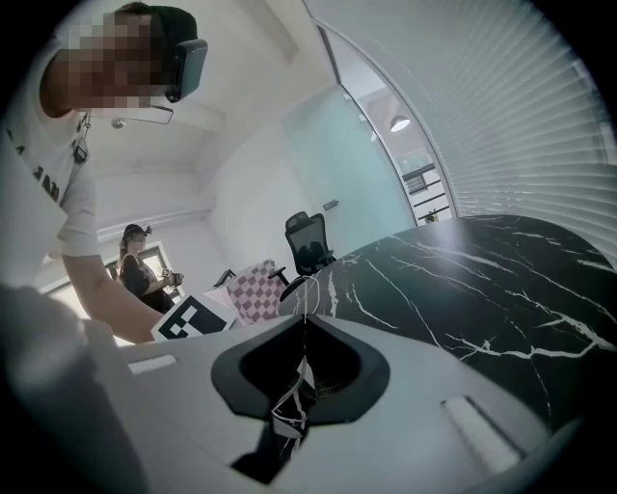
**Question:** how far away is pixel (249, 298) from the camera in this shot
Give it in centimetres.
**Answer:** 121.3 cm

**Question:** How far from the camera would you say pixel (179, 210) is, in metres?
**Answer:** 2.000 m

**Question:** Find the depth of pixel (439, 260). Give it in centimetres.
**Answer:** 27.1 cm

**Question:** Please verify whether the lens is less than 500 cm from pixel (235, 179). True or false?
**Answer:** True

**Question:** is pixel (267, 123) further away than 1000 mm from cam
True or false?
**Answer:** True

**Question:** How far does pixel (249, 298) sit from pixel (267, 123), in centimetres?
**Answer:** 230.6 cm

